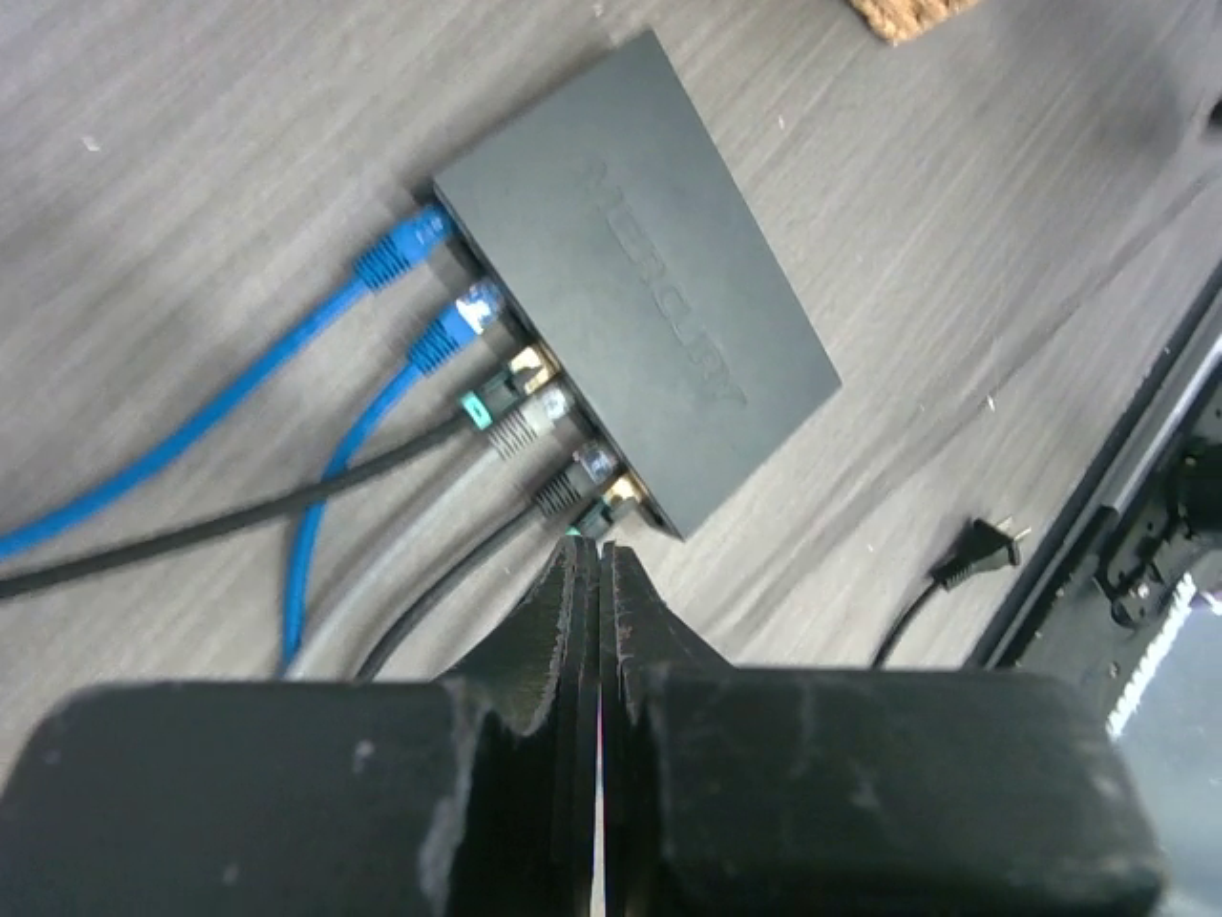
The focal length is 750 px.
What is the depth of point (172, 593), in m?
0.233
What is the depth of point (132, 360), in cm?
22.1
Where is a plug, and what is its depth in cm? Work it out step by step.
Position in the image: (986, 549)
Endpoints: (970, 525), (986, 570)
Apparent size = √((986 − 970)² + (570 − 525)²) = 48 px
True size ≈ 2.5 cm
Distance from the camera = focal length × true size / apparent size = 750 × 2.5 / 48 = 39.1 cm
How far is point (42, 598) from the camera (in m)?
0.217
